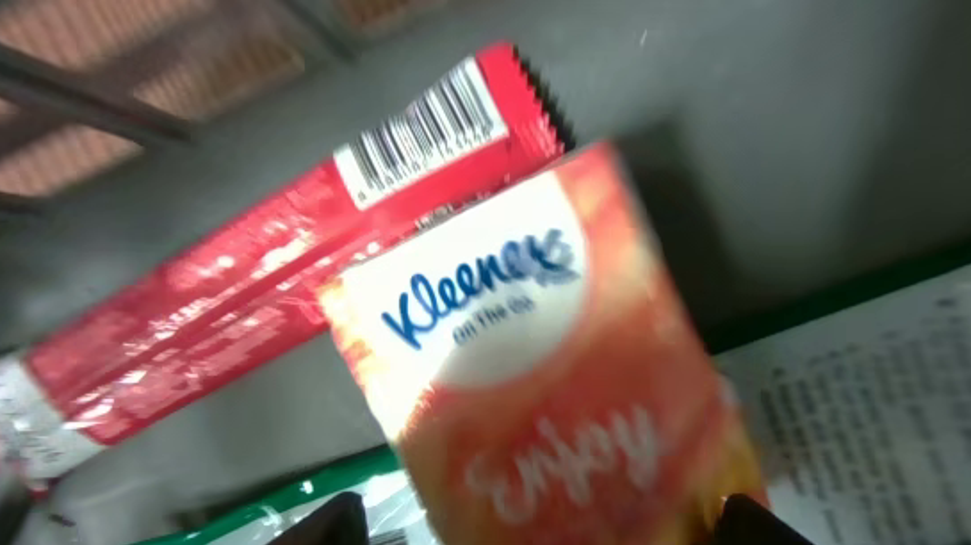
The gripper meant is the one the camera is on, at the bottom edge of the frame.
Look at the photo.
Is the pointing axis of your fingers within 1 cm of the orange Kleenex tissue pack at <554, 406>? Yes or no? no
